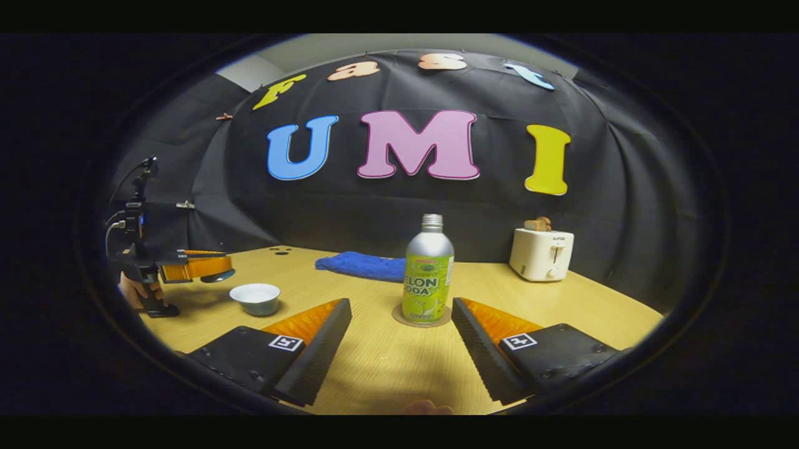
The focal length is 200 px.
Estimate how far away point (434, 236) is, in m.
0.269
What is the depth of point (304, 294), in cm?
36.2
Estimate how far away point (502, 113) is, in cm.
49.4
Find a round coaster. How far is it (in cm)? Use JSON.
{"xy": [399, 319], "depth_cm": 28.6}
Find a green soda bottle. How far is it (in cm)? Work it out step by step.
Location: (429, 274)
Edge pixels: (404, 266), (452, 271)
Size in pixels = sqrt((452 - 404)^2 + (271 - 266)^2) = 48 px
True size: about 6.8 cm
Depth = focal length * true size / size in pixels = 200 * 6.8 / 48 = 28.3 cm
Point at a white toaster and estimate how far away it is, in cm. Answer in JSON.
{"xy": [542, 252], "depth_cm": 42.1}
